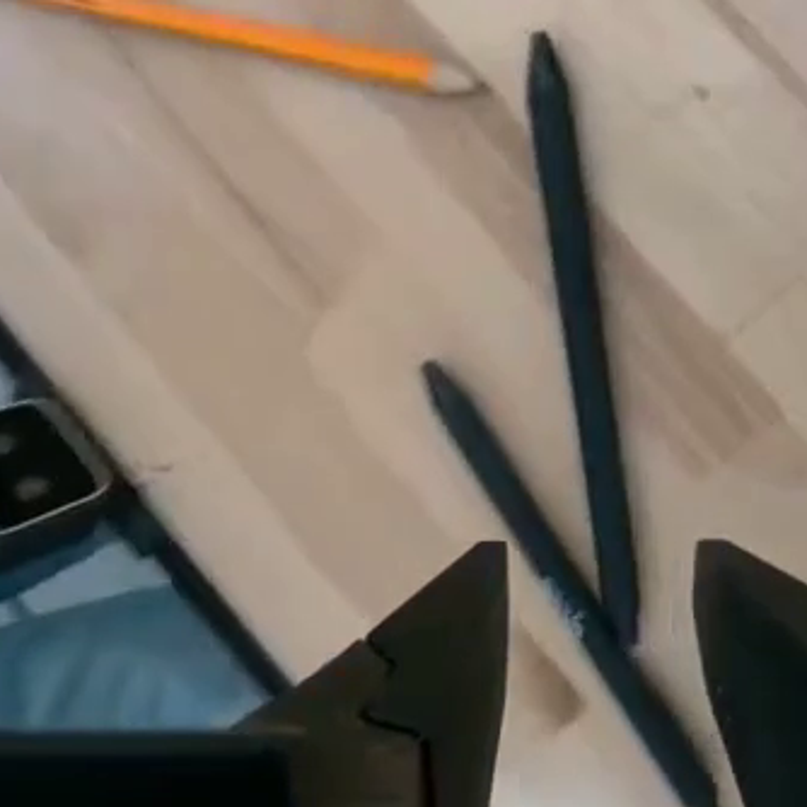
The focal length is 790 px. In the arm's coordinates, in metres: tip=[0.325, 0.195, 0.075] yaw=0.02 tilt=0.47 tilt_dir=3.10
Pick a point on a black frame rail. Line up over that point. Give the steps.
Black frame rail: pixel (39, 363)
Going straight down, the gripper lands at: (734, 416)
Offset right in the image ~ -0.242 m
Offset up in the image ~ -0.011 m, after correcting for the viewing angle (in raw pixels, the point is above the landing spot)
Image right, in the arm's axes = (cos(yaw), sin(yaw)) = (cos(0.02), sin(0.02)) = (1.000, 0.020)
Image up, in the arm's axes = (-sin(yaw), cos(yaw)) = (-0.020, 1.000)
Move = offset right * image right + offset up * image up = -0.242 * (1.000, 0.020) + (-0.011) * (-0.020, 1.000) = (-0.242, -0.016) m
Goal = tip + move = (0.325, 0.195) + (-0.242, -0.016) = (0.083, 0.179) m
Length of the move = sqrt((-0.242)**2 + (-0.016)**2) = 0.243 m
Lined up before moving (within 0.02 m)? 0.243 >= 0.02, so no
